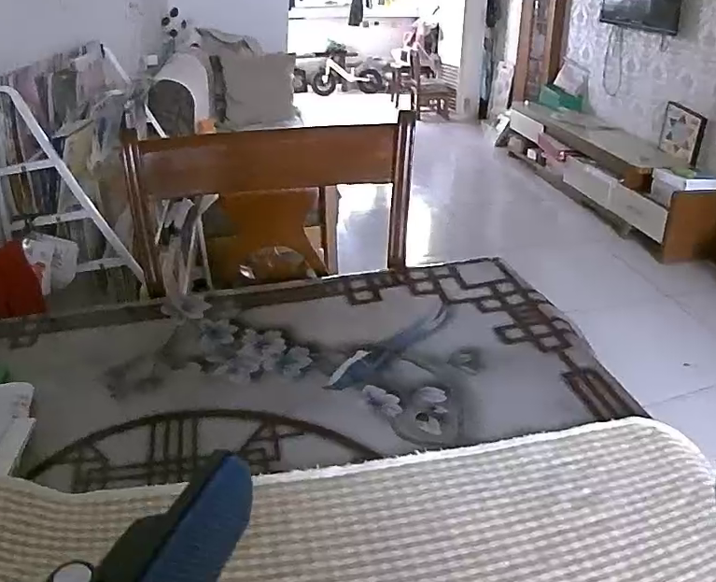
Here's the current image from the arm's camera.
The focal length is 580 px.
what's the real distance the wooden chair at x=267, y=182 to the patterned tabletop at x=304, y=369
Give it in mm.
294 millimeters.

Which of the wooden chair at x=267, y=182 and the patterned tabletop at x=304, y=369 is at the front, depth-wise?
The patterned tabletop.

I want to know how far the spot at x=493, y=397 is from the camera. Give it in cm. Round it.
55 centimeters.

